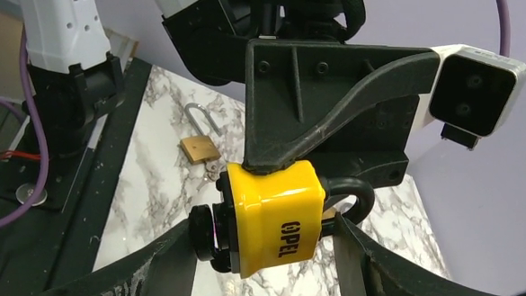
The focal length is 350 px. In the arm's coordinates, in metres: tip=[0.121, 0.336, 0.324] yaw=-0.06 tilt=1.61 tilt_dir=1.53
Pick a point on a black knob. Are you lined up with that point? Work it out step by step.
Black knob: at (205, 234)
Where the gripper would land if it went straight down: (264, 228)
Gap right in the picture ≈ -0.024 m
Gap up in the picture ≈ -0.008 m
Picture right, in the arm's axes = (cos(yaw), sin(yaw)) = (cos(-0.06), sin(-0.06)) = (0.998, -0.060)
Picture up, in the arm's axes = (-sin(yaw), cos(yaw)) = (0.060, 0.998)
Move = gap right * picture right + gap up * picture up = -0.024 * (0.998, -0.060) + (-0.008) * (0.060, 0.998) = (-0.024, -0.007) m
New position = tip + move = (0.121, 0.336) + (-0.024, -0.007) = (0.097, 0.329) m
Length of the move = sqrt((-0.024)^2 + (-0.007)^2) = 0.025 m
Lined up (within 0.02 m)? 0.025 >= 0.02, so no
